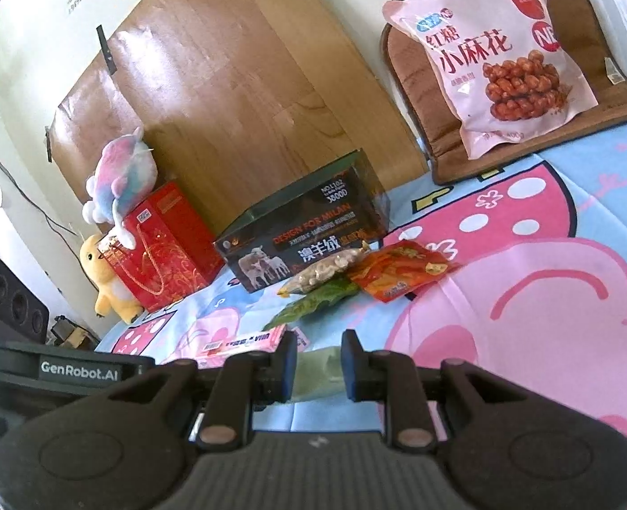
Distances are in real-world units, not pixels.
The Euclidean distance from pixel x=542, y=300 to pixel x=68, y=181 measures 37.7 inches.
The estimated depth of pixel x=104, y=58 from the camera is 19.3 inches.
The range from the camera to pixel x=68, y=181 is 26.9 inches.
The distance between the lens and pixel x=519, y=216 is 9.3 inches.
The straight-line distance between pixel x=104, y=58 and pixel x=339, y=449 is 29.6 inches.
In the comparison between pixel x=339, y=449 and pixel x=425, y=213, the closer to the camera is pixel x=339, y=449.
